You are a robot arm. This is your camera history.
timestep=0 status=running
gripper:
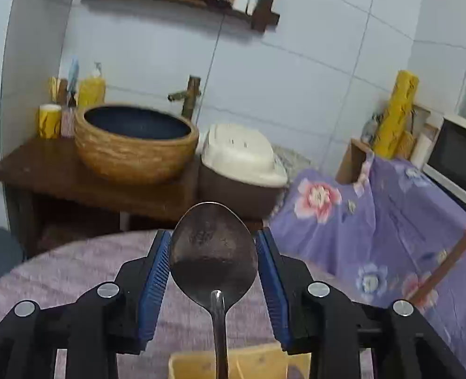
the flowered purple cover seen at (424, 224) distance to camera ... 0.762 metres
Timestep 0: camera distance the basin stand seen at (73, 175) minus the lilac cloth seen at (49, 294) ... 0.338 metres
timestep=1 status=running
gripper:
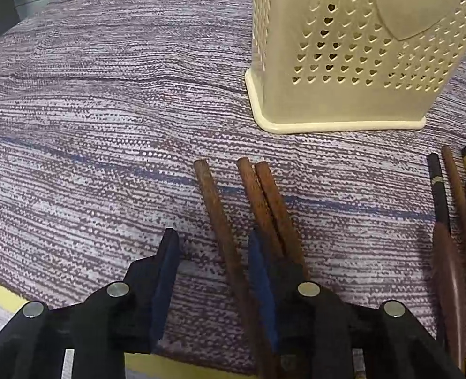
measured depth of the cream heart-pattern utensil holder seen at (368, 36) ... 0.111 metres
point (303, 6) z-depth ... 0.098 metres
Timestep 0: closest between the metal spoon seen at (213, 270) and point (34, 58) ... The metal spoon seen at (213, 270)
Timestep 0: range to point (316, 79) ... 1.091 metres
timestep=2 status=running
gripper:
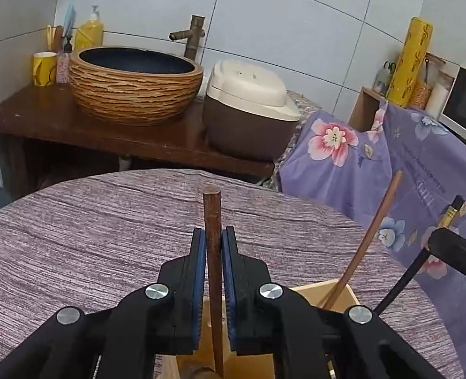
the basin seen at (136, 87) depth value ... 0.589 metres
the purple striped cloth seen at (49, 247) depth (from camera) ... 0.325 metres
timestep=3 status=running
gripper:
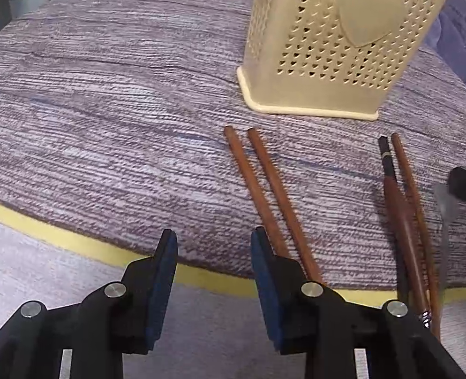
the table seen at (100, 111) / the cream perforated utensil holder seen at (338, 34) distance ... 0.178 metres
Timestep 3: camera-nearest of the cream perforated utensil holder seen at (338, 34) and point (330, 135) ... The cream perforated utensil holder seen at (338, 34)
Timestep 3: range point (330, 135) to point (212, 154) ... 0.098 metres
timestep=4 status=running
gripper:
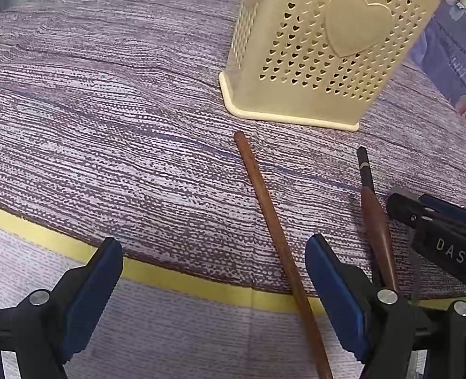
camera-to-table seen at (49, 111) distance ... 0.166 metres
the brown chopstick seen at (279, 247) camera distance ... 0.158 metres
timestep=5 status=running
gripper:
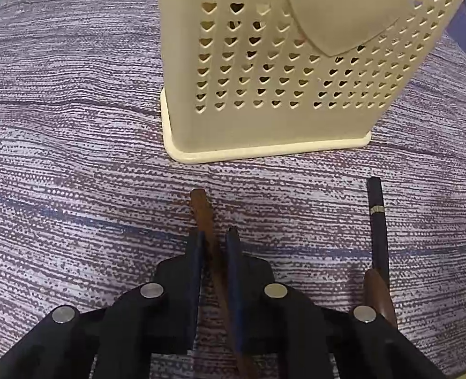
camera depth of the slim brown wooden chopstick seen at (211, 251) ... 0.126 metres
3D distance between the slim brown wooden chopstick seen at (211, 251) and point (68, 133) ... 0.108 metres
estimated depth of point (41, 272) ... 0.110 metres
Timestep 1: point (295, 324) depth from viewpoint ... 0.071 metres
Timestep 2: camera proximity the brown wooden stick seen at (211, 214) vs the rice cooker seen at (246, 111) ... The brown wooden stick
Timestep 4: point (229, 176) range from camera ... 0.181 metres
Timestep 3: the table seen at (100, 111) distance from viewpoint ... 0.187 metres
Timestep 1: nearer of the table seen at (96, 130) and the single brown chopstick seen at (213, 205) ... The single brown chopstick
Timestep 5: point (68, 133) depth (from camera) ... 0.148 metres
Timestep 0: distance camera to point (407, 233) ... 0.823 metres
